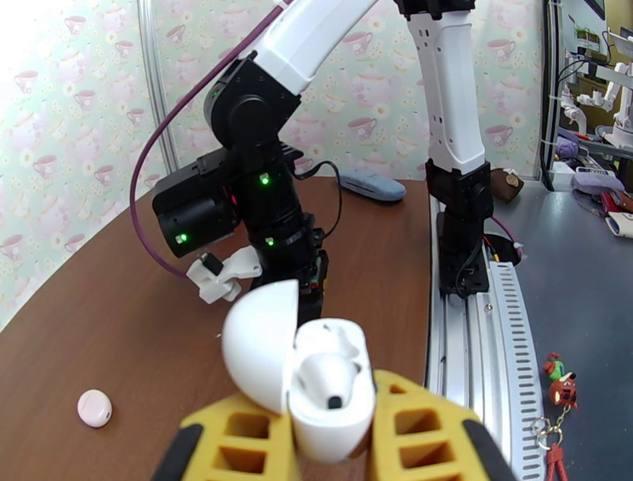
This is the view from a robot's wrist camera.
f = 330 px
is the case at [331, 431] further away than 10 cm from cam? no
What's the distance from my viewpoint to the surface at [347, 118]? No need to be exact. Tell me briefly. 75 cm.
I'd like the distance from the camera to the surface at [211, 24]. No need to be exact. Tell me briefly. Maybe 72 cm.
